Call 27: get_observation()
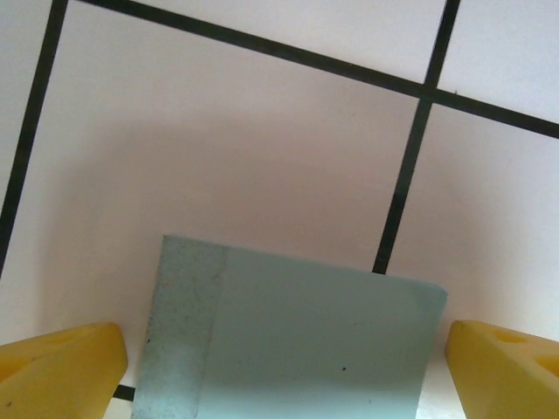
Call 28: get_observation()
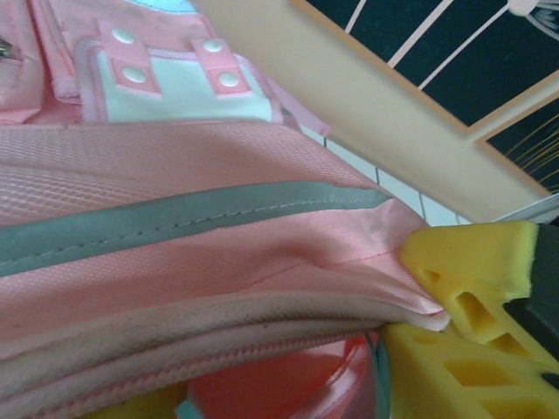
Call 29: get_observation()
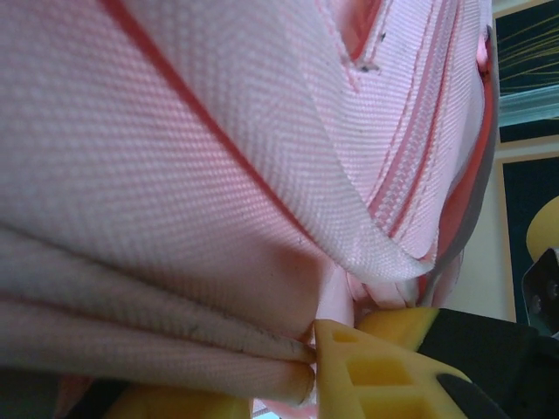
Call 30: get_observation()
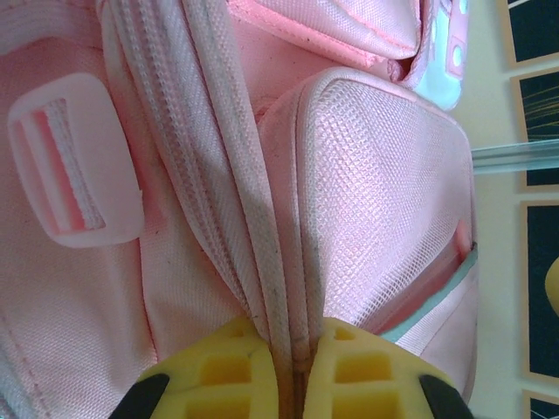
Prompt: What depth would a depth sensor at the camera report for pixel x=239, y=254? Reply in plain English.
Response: Its depth is about 0.078 m.

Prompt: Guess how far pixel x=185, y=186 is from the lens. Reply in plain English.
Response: Close to 0.078 m.

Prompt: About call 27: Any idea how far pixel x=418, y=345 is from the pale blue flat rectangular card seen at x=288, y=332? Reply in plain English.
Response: Looks like 0.037 m.

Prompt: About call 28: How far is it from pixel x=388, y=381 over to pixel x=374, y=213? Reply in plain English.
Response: I get 0.057 m.

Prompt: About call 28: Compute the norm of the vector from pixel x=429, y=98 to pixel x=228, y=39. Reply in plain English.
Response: That's roughly 0.269 m.

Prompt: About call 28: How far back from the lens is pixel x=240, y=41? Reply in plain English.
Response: The camera is 0.396 m from pixel x=240, y=41.

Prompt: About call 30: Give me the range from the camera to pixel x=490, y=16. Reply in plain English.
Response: About 0.425 m.

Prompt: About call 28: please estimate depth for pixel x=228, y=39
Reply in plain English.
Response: That's 0.392 m.

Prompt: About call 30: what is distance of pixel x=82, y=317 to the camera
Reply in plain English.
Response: Roughly 0.107 m.

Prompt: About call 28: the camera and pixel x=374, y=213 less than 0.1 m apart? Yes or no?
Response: No.

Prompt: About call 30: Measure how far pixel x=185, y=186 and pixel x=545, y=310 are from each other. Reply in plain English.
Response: About 0.759 m, straight-line.

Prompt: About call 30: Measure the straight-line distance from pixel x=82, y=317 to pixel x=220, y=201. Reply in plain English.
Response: My estimate is 0.067 m.

